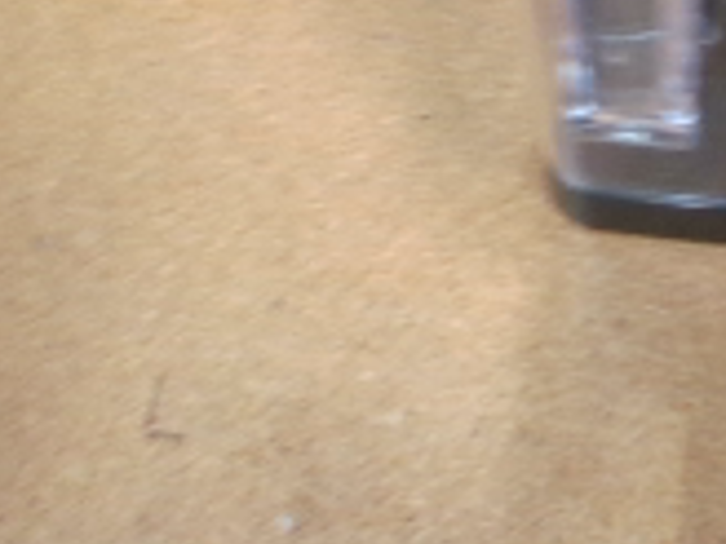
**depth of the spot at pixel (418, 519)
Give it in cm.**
42.2 cm.

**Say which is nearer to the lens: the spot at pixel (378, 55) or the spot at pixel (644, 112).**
The spot at pixel (644, 112).

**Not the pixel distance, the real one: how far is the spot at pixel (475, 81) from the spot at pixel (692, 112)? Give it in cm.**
20.2 cm.

